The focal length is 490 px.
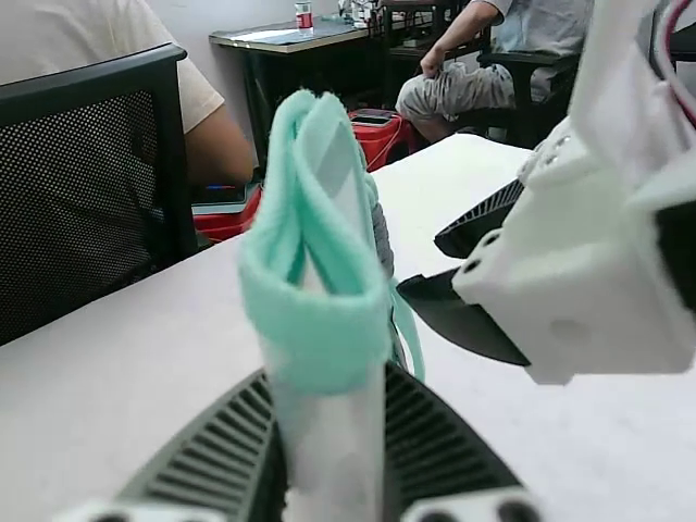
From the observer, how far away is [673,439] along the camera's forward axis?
0.275m

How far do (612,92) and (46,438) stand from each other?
360 millimetres

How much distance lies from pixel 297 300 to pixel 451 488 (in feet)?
0.137

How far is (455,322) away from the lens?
16.0 centimetres

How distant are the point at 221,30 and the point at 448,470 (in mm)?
2656

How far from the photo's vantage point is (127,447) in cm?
30.3

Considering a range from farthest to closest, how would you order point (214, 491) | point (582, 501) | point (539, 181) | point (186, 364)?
point (186, 364) > point (582, 501) > point (539, 181) > point (214, 491)

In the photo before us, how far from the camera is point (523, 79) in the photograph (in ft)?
5.682

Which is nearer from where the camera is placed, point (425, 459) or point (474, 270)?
point (425, 459)

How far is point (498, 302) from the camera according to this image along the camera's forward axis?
0.135 meters

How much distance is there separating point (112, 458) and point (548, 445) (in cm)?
25.8

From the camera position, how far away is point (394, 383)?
0.112 metres

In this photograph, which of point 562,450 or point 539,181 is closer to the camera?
point 539,181

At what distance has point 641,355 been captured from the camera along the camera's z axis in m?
0.111

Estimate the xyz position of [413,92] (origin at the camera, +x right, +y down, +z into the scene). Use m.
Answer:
(0.257, -0.663, 1.946)

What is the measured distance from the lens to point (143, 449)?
0.987 ft

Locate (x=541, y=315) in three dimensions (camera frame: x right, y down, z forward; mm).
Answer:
(49, 14, 125)

